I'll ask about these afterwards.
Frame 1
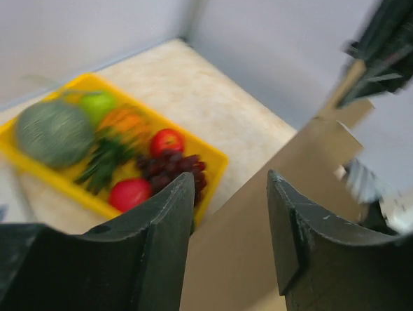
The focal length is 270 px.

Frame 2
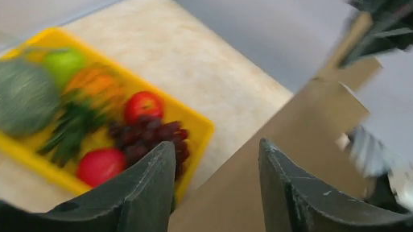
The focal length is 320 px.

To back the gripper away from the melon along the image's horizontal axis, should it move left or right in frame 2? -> right
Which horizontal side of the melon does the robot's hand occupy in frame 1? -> right
